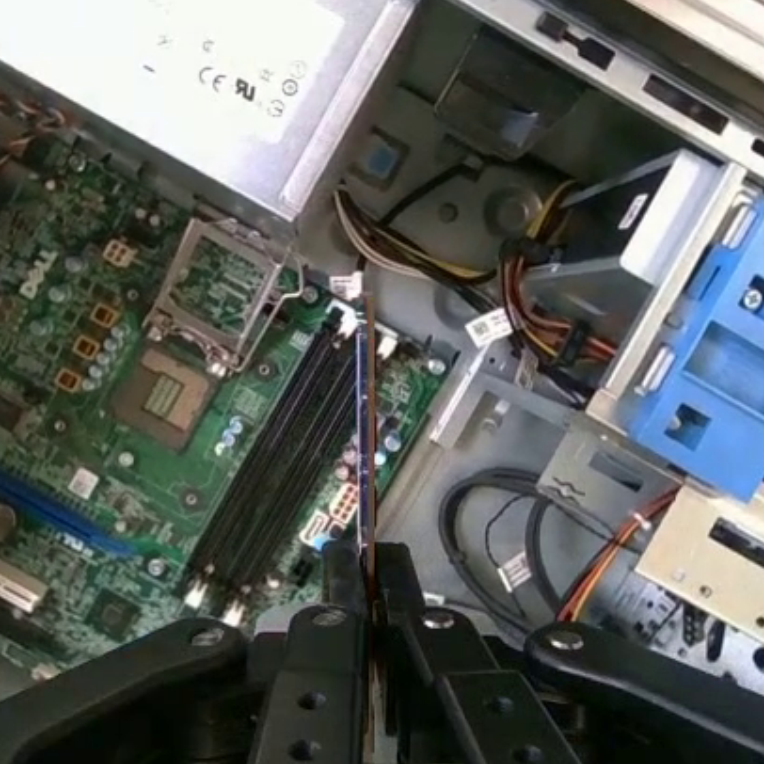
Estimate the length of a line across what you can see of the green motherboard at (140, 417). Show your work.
Actual size ≈ 24.4 cm
Edges: (10, 658), (237, 238)
Size in pixels = √((237 - 10)² + (658 - 238)²) = 477 px
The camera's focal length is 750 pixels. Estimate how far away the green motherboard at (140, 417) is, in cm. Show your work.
Distance from the camera = focal length × actual size / size in pixels = 750 × 24.4 / 477 = 38.4 cm
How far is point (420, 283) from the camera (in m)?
0.379
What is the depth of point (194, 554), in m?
0.369
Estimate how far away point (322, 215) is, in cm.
37.7
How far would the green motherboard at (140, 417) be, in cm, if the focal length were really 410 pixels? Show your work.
Distance from the camera = focal length × actual size / size in pixels = 410 × 24.4 / 477 = 21.0 cm
